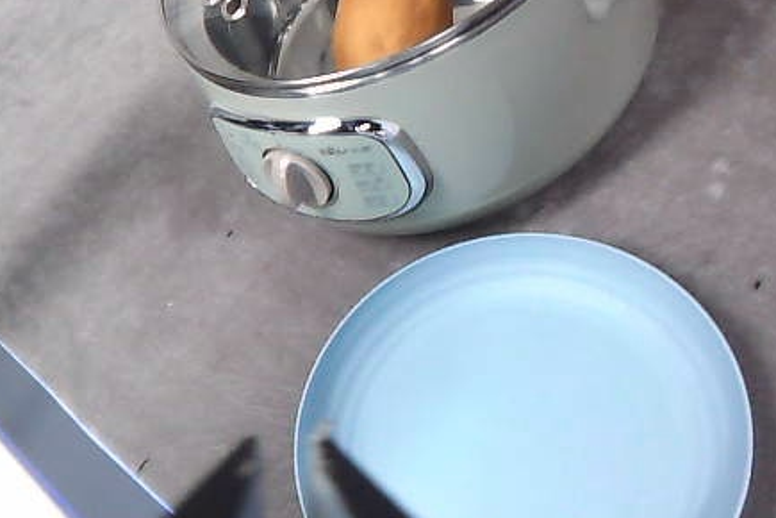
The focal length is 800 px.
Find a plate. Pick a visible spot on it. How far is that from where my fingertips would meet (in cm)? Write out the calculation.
Where the fingertips would meet: at (286, 456), depth ≈ 13.4 cm
Plate: at (532, 420), depth ≈ 37.7 cm
Ahead = object depth - fingertip depth = 37.7 - 13.4 = 24.3 cm
Right of the fingertips ≈ 11.5 cm
Down from the fingertips ≈ 3.0 cm
Straight-line distance = sqrt(ahead^2 + right^2 + down^2) = sqrt(24.3^2 + 11.5^2 + 3.0^2) = 27.1 cm
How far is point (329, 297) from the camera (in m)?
0.47
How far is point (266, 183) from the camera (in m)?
0.42
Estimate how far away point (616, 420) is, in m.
0.36
